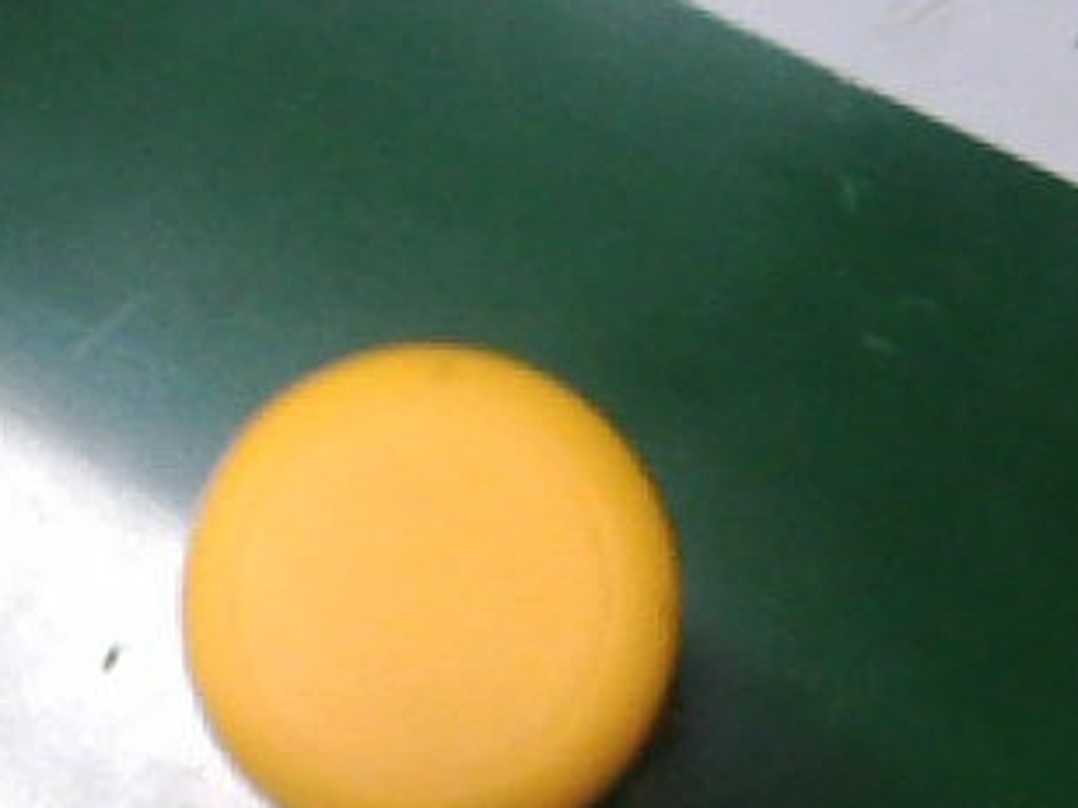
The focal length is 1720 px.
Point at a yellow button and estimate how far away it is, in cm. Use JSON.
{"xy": [432, 557], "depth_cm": 12.6}
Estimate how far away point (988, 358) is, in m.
0.202
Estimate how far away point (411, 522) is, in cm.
12.7
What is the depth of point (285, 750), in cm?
12.5
